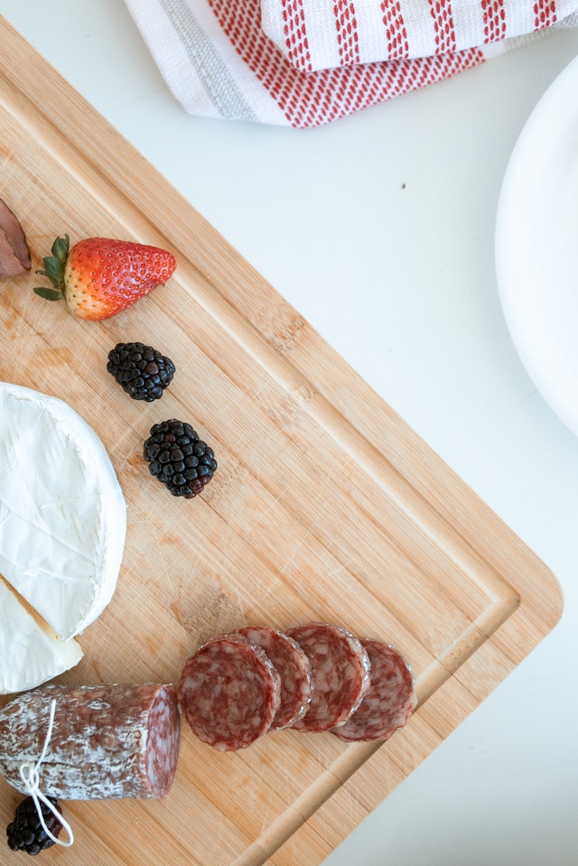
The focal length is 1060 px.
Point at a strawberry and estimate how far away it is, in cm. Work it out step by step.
Pixel: (103, 274)
Edge pixels: (34, 289), (175, 265)
Span in the image = √((175 − 34)² + (289 − 265)²) = 143 px
Real span ≈ 5.5 cm
Distance from the camera = focal length × real span / span in the image = 1060 × 5.5 / 143 = 40.8 cm
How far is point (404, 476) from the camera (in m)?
0.430
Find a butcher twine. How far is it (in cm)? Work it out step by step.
Pixel: (35, 790)
Edge pixels: (51, 700), (57, 844)
Span in the image = √((57 − 51)² + (844 − 700)²) = 144 px
Real span ≈ 5.5 cm
Distance from the camera = focal length × real span / span in the image = 1060 × 5.5 / 144 = 40.5 cm
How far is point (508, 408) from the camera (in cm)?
45.7
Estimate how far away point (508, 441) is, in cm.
45.7
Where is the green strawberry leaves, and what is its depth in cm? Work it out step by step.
Pixel: (54, 270)
Edge pixels: (47, 300), (63, 235)
Span in the image = √((63 − 47)² + (300 − 235)²) = 67 px
Real span ≈ 2.6 cm
Distance from the camera = focal length × real span / span in the image = 1060 × 2.6 / 67 = 41.1 cm
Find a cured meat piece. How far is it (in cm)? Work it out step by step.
Pixel: (229, 693)
Edge pixels: (229, 635), (229, 750)
Span in the image = 750 − 635 = 115 px
Real span ≈ 4.5 cm
Distance from the camera = focal length × real span / span in the image = 1060 × 4.5 / 115 = 41.5 cm
